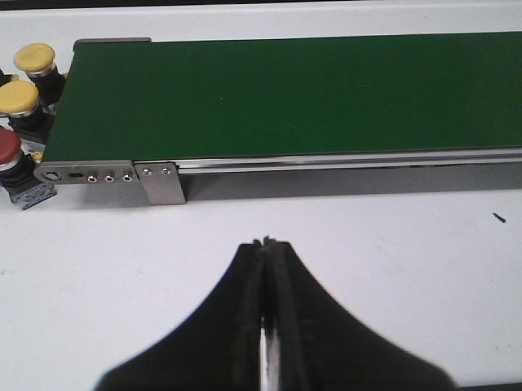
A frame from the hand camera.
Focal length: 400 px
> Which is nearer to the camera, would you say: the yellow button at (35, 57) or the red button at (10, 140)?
red button
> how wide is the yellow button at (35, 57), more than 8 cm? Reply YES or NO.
NO
